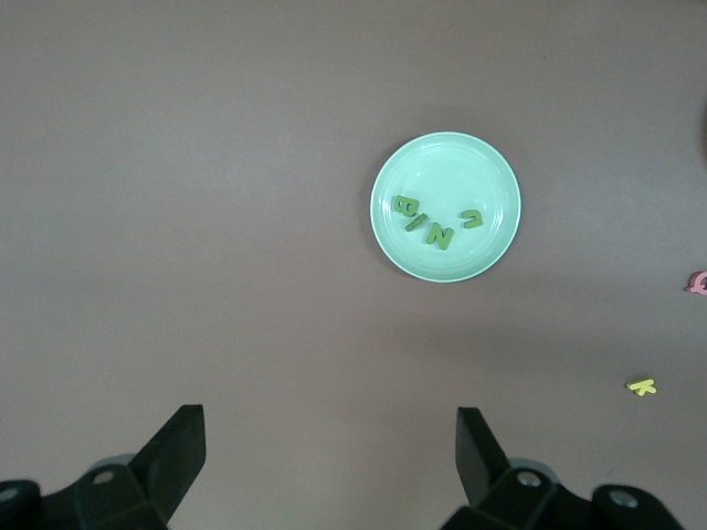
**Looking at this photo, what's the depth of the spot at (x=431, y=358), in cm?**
63 cm or so.

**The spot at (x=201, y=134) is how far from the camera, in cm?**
60 cm from the camera.

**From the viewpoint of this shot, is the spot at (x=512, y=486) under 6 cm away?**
No

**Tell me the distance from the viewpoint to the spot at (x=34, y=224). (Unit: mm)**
Estimated at 631 mm.

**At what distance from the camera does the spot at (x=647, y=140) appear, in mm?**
Maybe 572 mm.

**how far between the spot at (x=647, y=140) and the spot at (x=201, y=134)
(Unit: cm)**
About 61 cm, straight-line.

